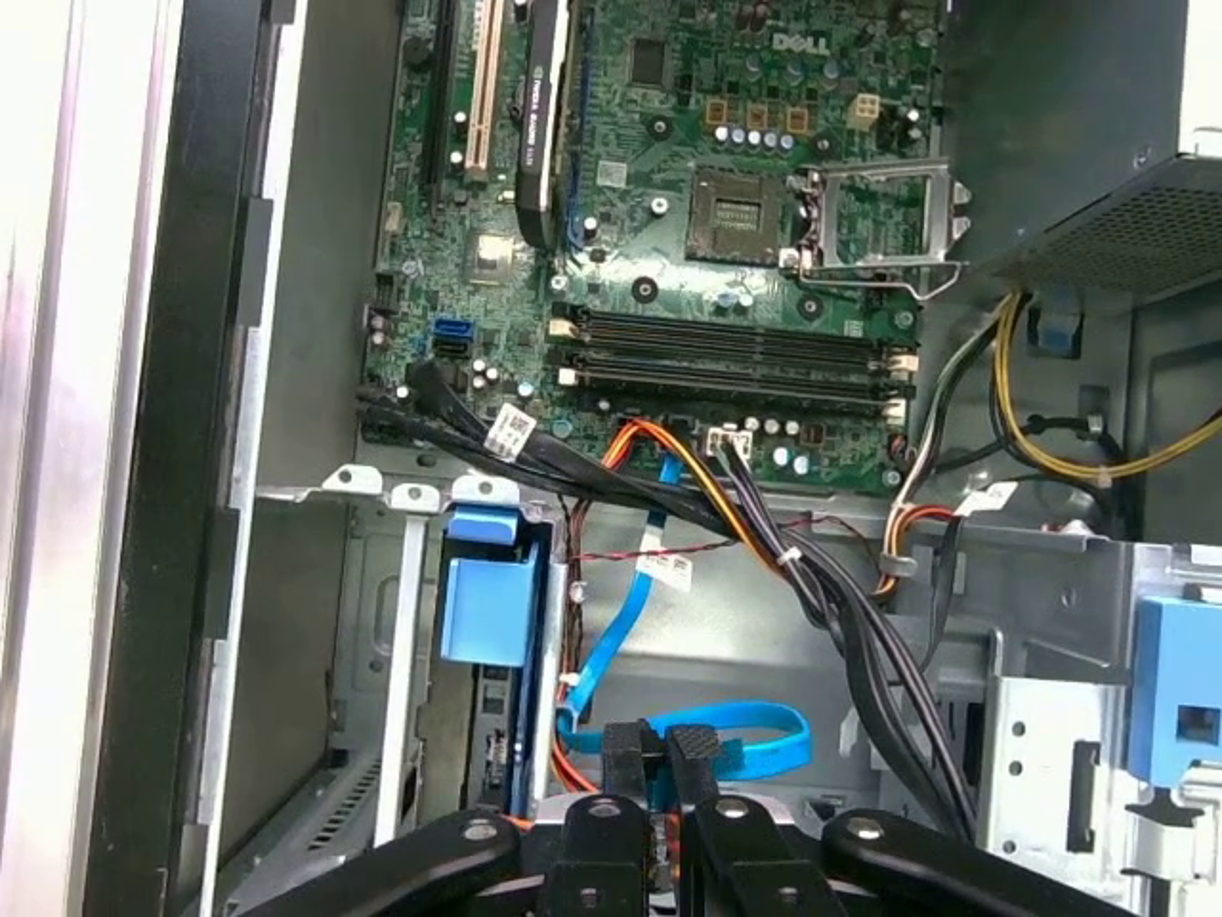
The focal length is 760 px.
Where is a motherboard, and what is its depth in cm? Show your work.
Pixel: (621, 239)
Edge pixels: (389, 185), (944, 254)
Size in pixels = √((944 − 389)² + (254 − 185)²) = 559 px
True size ≈ 24.4 cm
Depth = focal length × true size ÷ size in pixels = 760 × 24.4 ÷ 559 = 33.2 cm
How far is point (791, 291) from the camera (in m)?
0.342
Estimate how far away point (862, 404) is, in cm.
31.5
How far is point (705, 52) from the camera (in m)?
0.345
